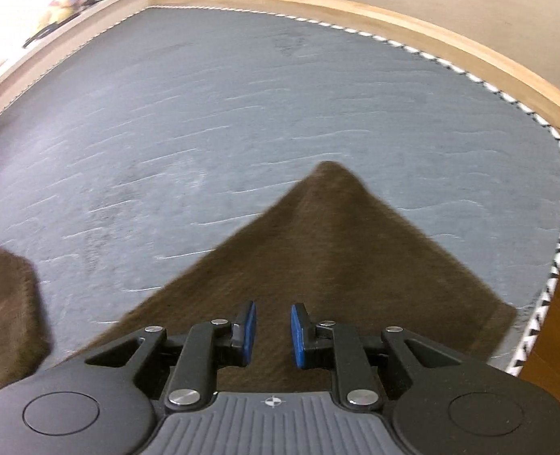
**Roughly how much farther back than point (92, 420) is point (109, 10) in m? Number only.**
0.884

**What distance is point (123, 300) from the camera at in m? Number only.**
0.277

**For this image, is point (121, 258) less than 0.2 m away from the camera?**
Nope

**Tell me how far it is between point (121, 258) and point (252, 135). Give it in m. Number only.**
0.224

**Which is nearer to us in this shot, point (53, 351) or point (71, 248)?**
point (53, 351)

